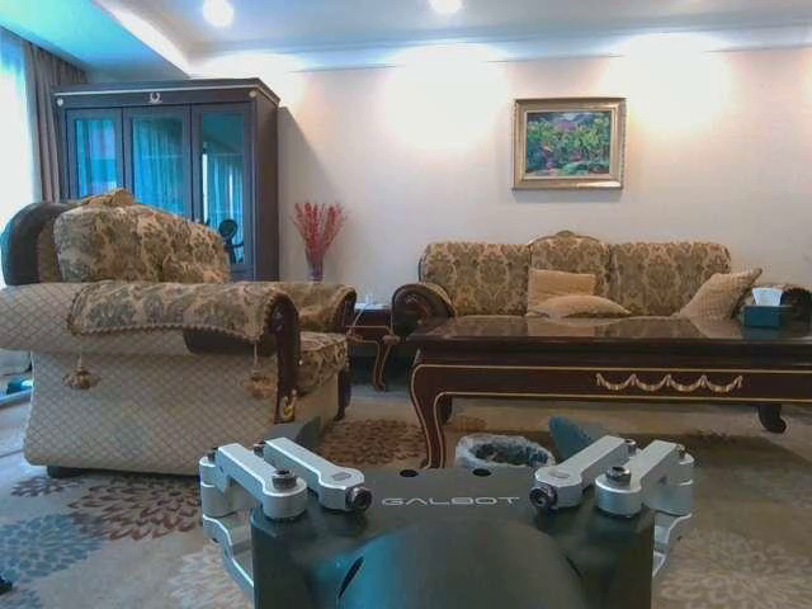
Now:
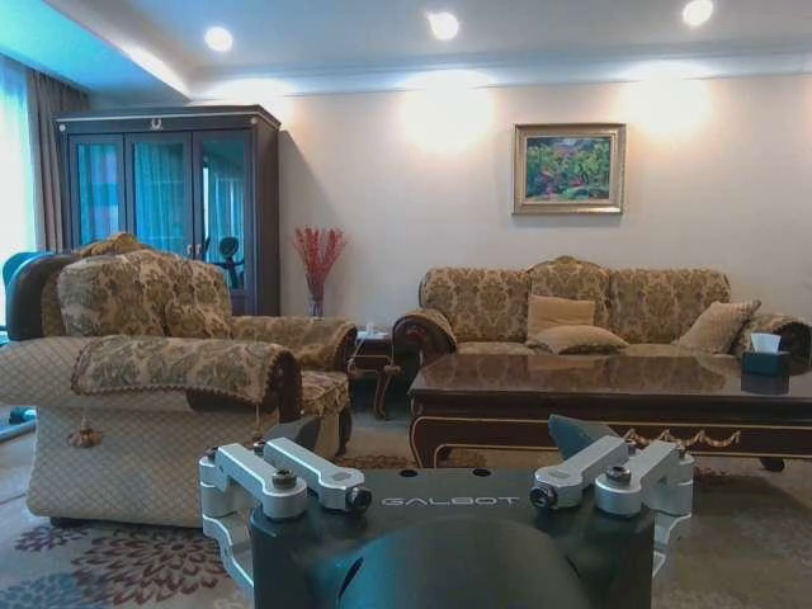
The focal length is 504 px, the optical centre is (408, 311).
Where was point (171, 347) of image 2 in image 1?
[168, 288]
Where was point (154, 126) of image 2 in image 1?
[152, 100]
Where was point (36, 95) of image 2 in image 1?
[33, 69]
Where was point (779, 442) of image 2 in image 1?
[781, 386]
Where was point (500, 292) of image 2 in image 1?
[500, 265]
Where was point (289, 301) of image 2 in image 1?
[288, 276]
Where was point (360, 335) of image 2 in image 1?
[359, 306]
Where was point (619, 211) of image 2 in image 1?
[619, 185]
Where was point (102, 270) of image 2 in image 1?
[98, 217]
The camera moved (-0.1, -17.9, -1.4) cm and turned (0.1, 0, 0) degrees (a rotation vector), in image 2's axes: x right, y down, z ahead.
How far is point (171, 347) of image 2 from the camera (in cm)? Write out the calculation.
Match in image 1: (168, 288)
Lens distortion: small
With the camera's turn undone = (168, 288) rotated by (-0.1, 0, 0) degrees = (168, 289)
Shift in y = 289 - 347 = -58 px
Pixels from centre = 289 - 311 = -22 px
Depth = (focal length × move down - pixels from centre × move ahead) / shift = (504 × (-17.9) - (-22) × (-1.4)) / (-58) = (-9021.6 - 30.8) / (-58) = -9052.4 / (-58) = 156.1 cm
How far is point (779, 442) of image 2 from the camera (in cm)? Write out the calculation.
Match in image 1: (781, 386)
Lens distortion: small
With the camera's turn undone = (781, 386) rotated by (-0.1, 0, 0) degrees = (781, 387)
Shift in y = 387 - 442 = -55 px
Pixels from centre = 387 - 311 = 76 px
Depth = (focal length × move down - pixels from centre × move ahead) / shift = (504 × (-17.9) - 76 × (-1.4)) / (-55) = (-9021.6 - (-106.4)) / (-55) = -8915.2 / (-55) = 162.1 cm
